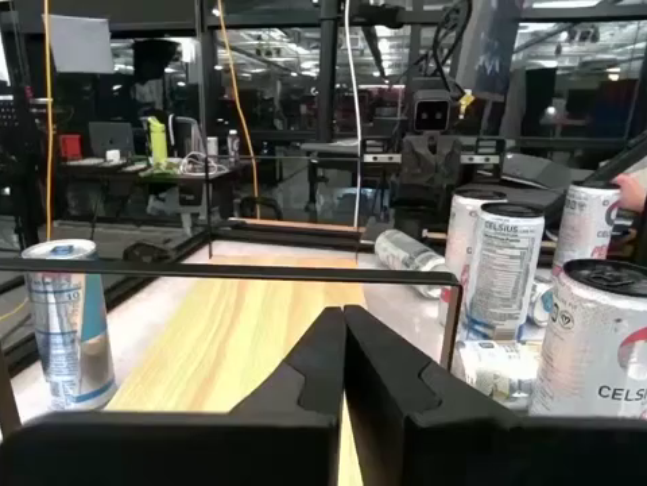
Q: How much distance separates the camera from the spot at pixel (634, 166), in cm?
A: approximately 75.0 centimetres
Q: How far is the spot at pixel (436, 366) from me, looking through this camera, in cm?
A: approximately 7.3 centimetres
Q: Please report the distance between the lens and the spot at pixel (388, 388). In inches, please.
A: approximately 2.6 inches
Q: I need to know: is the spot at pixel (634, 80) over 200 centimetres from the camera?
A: yes
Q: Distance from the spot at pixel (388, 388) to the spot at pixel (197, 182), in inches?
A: approximately 84.2 inches
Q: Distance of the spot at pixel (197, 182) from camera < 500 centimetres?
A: yes
